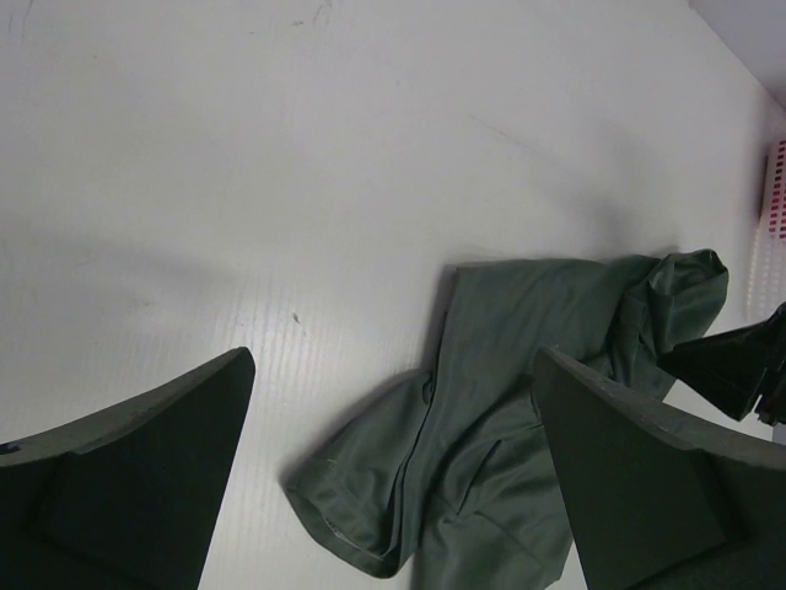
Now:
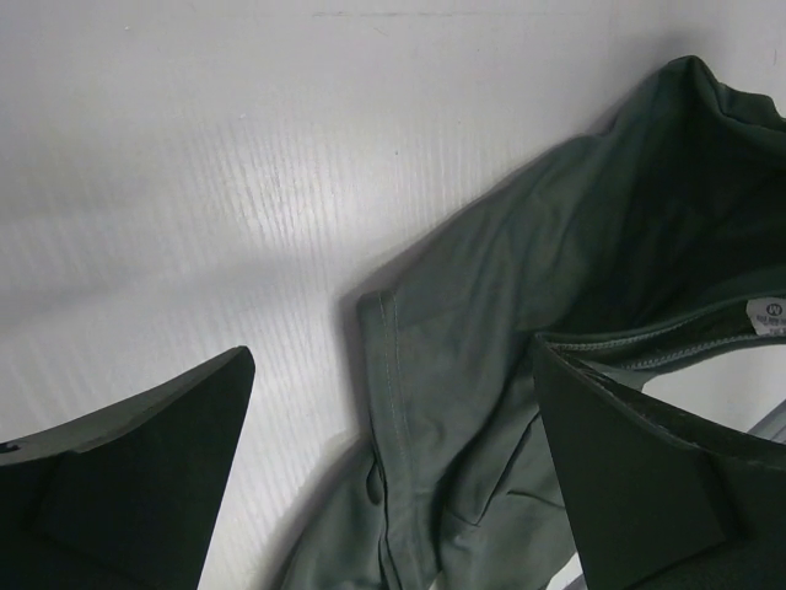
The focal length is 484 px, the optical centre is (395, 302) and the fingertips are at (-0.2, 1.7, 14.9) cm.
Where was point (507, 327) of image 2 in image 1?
[529, 346]
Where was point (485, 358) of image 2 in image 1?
[514, 354]
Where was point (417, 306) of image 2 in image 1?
[488, 287]
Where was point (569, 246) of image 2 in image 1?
[574, 320]
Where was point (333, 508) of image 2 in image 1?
[391, 401]
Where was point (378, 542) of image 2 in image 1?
[402, 461]
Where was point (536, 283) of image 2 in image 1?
[550, 331]
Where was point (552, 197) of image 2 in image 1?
[569, 282]
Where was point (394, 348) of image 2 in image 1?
[471, 300]
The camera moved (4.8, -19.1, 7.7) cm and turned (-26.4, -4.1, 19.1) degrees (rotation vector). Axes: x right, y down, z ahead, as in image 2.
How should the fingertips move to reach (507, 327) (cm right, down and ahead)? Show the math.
Match in image 1: (529, 346)
Lens distortion: small
Corrected for the turn = (529, 346) rotated by (26.4, 4.1, -19.1) degrees = (549, 56)
Shift in y = 56 - 327 = -271 px
Pixels from centre = 56 - 302 = -246 px
Depth = (focal length · move down - pixels from centre · move ahead) / shift = (484 · (-19.1) - (-246) · 7.7) / (-271) = (-9244.4 - (-1894.2)) / (-271) = -7350.2 / (-271) = 27.1 cm
Right of the camera = (x - centre x) · depth / focal length = (507 - 395) · 27.1 / 484 = 6.3 cm
Down from the camera = (y - centre y) · depth / focal length = (327 - 302) · 27.1 / 484 = 1.4 cm
From the fingertips = (right, down, depth) - fingertips = (6.3, 1.4, 27.1) - (-0.2, 1.7, 14.9) = (6.5, -0.3, 12.2) cm
Between the fingers? no
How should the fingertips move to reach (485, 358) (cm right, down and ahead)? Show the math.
Match in image 1: (514, 354)
Lens distortion: small
Corrected for the turn = (514, 354) rotated by (26.4, 4.1, -19.1) degrees = (534, 72)
Shift in y = 72 - 358 = -286 px
Pixels from centre = 72 - 302 = -230 px
Depth = (focal length · move down - pixels from centre · move ahead) / shift = (484 · (-19.1) - (-230) · 7.7) / (-286) = (-9244.4 - (-1771)) / (-286) = -7473.4 / (-286) = 26.1 cm
Right of the camera = (x - centre x) · depth / focal length = (485 - 395) · 26.1 / 484 = 4.9 cm
Down from the camera = (y - centre y) · depth / focal length = (358 - 302) · 26.1 / 484 = 3.0 cm
From the fingertips = (right, down, depth) - fingertips = (4.9, 3.0, 26.1) - (-0.2, 1.7, 14.9) = (5.1, 1.3, 11.2) cm
Between the fingers? no
